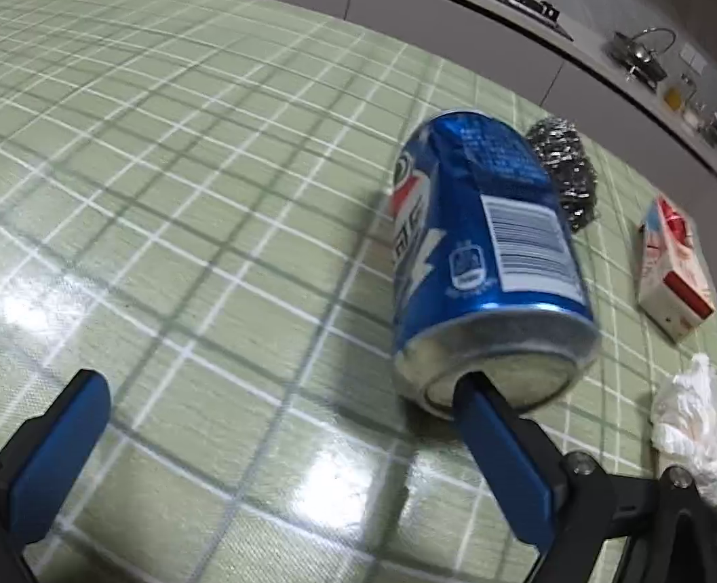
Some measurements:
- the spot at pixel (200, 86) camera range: 21cm.
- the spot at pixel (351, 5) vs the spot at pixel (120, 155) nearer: The spot at pixel (120, 155).
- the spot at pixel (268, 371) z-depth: 13cm.
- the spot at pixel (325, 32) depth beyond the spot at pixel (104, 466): 21cm.
